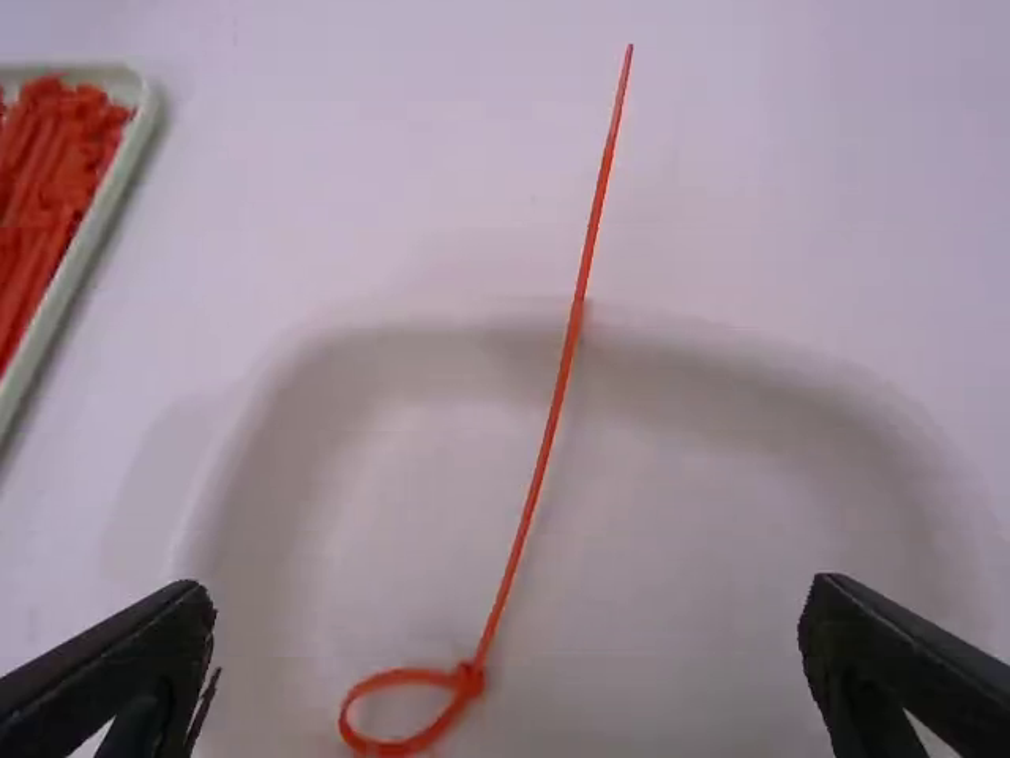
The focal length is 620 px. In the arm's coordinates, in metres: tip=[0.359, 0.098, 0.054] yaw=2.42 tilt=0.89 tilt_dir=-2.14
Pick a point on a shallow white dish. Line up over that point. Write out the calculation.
Shallow white dish: pixel (267, 397)
Going straight down, the gripper lands at: (569, 637)
Gap right in the image ≈ -0.082 m
Gap up in the image ≈ 0.064 m
Image right, in the arm's axes = (cos(yaw), sin(yaw)) = (cos(2.42), sin(2.42)) = (-0.751, 0.661)
Image up, in the arm's axes = (-sin(yaw), cos(yaw)) = (-0.661, -0.751)
Move = gap right × image right + gap up × image up = -0.082 × (-0.751, 0.661) + 0.064 × (-0.661, -0.751) = (0.019, -0.102) m
Goal = tip + move = (0.359, 0.098) + (0.019, -0.102) = (0.378, -0.004) m
Length of the move = √(0.019² + (-0.102)²) = 0.104 m
Already lined up (within 0.02 m)? 0.104 ≥ 0.02, so no
